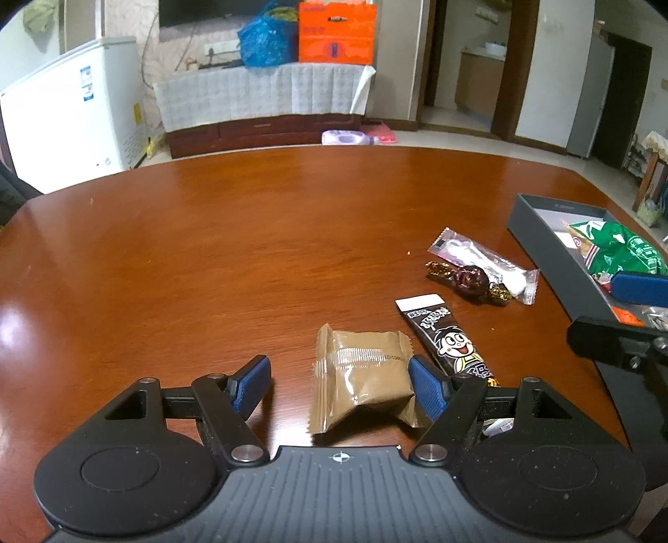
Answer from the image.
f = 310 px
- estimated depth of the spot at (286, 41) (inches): 54.1
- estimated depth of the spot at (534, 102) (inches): 85.6
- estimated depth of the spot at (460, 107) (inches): 126.6
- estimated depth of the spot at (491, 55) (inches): 91.7
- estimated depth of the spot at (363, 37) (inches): 54.6
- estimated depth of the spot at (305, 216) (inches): 12.9
